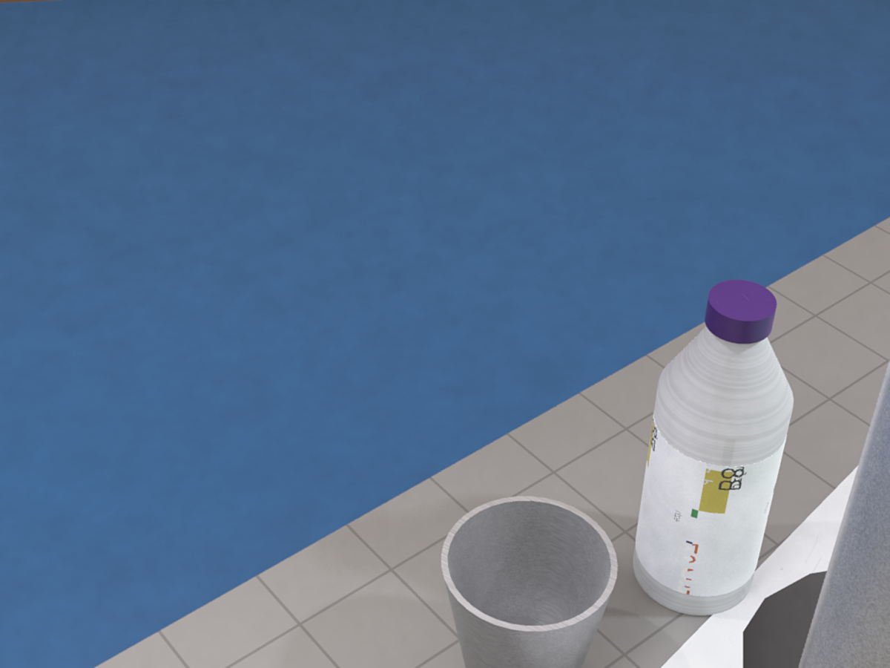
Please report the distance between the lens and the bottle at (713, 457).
Its depth is about 2.0 feet.

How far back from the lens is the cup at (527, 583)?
Maybe 2.2 feet.

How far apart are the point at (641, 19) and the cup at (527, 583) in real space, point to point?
Best guess: 6.9 feet.

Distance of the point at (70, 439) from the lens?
5.5 feet or so.

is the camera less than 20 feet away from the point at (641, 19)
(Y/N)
Y

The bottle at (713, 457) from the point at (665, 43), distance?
Looks like 6.6 feet.

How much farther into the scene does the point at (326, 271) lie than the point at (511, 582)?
By about 4.2 feet.

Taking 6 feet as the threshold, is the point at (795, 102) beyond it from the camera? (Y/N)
Y

